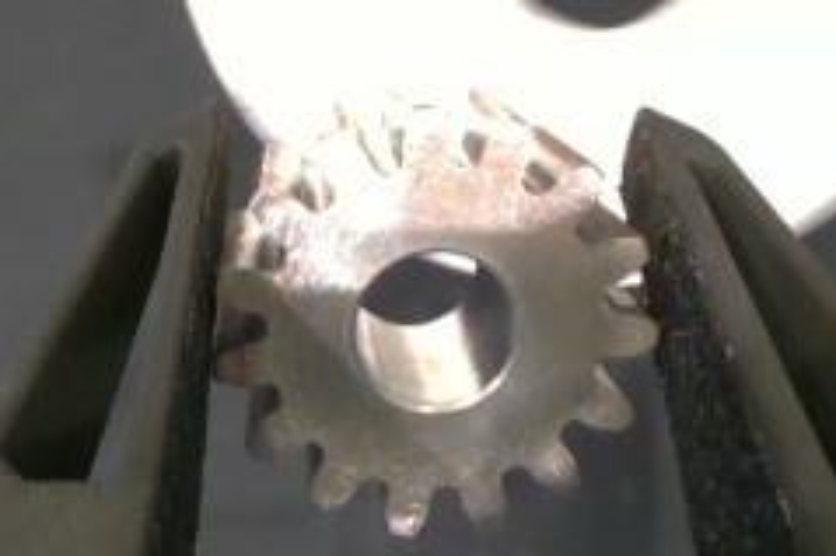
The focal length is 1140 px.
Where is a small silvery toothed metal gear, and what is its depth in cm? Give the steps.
Position in the image: (435, 396)
Endpoints: (414, 108), (447, 487)
Size in pixels = √((447 - 414)² + (487 - 108)²) = 380 px
Real size ≈ 3.8 cm
Distance from the camera = focal length × real size / size in pixels = 1140 × 3.8 / 380 = 11.4 cm
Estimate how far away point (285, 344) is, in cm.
10.9
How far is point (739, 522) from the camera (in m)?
0.087
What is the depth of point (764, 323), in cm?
9.7
